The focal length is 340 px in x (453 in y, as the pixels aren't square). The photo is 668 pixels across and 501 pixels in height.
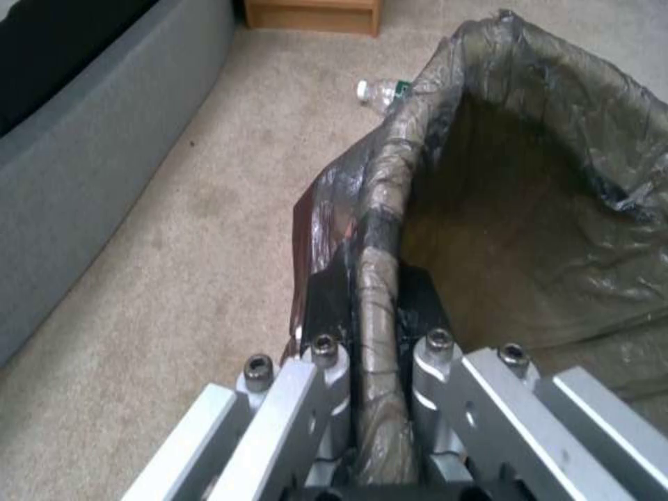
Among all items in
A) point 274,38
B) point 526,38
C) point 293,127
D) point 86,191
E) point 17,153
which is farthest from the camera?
point 274,38

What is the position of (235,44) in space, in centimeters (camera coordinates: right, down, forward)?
(-27.8, -43.3, 95.0)

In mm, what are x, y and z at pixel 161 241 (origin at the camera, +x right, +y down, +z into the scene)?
(-294, -14, 577)

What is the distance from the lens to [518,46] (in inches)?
5.82

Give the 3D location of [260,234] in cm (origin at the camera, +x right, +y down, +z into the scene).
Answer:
(-12.7, -2.3, 58.5)

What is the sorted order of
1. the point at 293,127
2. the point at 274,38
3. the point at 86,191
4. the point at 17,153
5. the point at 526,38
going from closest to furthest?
the point at 526,38 < the point at 17,153 < the point at 86,191 < the point at 293,127 < the point at 274,38

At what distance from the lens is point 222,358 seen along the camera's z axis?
46.7 centimetres

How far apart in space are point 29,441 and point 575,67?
0.59 m

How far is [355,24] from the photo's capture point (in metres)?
0.99

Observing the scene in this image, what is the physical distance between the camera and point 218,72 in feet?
2.79

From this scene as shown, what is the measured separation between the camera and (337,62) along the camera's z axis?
0.89 meters

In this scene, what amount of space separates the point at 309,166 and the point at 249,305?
0.856 feet

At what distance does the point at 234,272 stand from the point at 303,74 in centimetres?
48.7

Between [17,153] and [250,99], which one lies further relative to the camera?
[250,99]

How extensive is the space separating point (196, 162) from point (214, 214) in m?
0.13

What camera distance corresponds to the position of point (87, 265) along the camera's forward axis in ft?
1.80

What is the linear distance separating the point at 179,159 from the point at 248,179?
155 mm

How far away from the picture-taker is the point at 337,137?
0.73 metres

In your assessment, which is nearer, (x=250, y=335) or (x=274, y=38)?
(x=250, y=335)

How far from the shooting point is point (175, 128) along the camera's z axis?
2.339ft

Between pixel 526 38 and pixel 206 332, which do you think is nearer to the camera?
pixel 526 38

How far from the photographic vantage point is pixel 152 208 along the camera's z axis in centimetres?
61.8

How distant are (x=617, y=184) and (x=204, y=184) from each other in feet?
2.04
